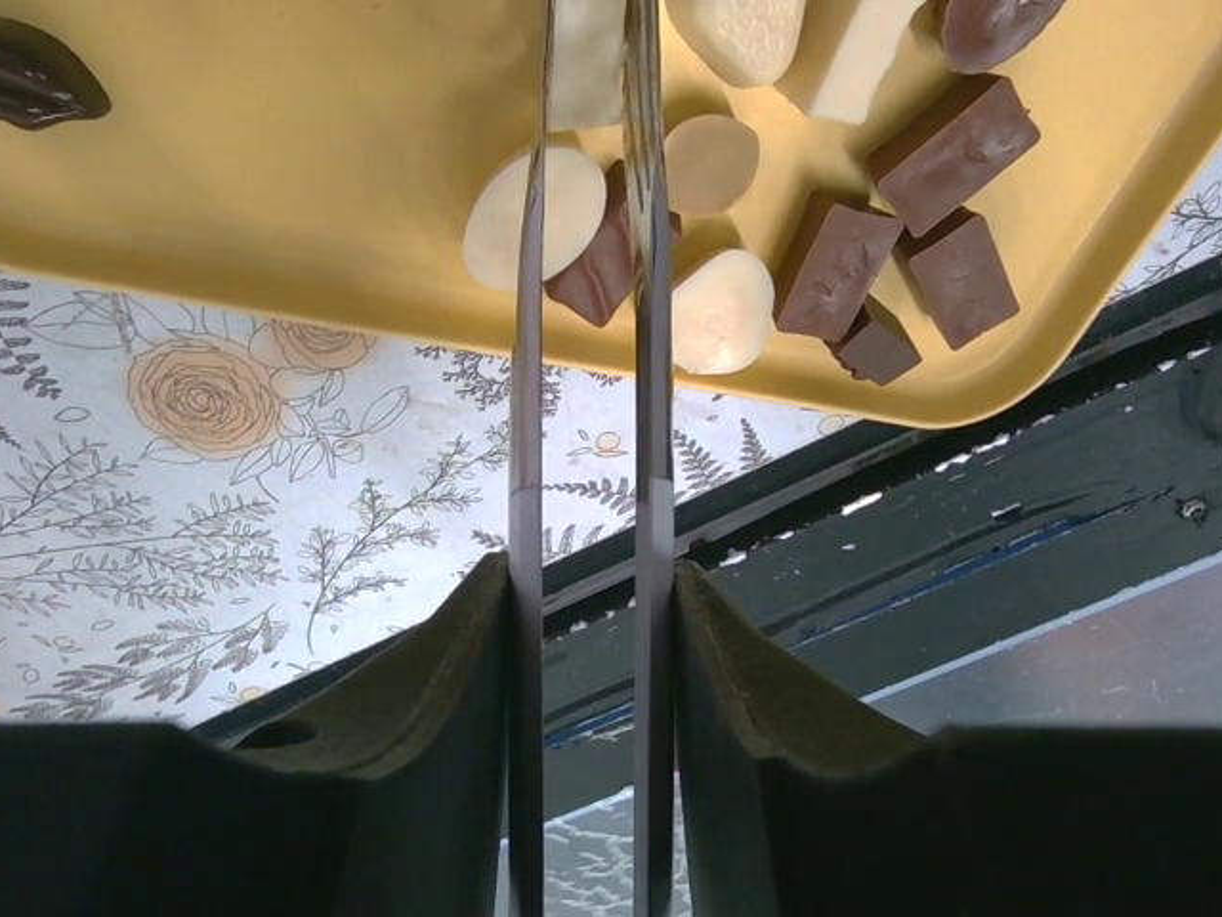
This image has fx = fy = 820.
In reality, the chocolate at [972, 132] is 2.3 cm wide.
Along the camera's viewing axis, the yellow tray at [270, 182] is 19.0 cm out.
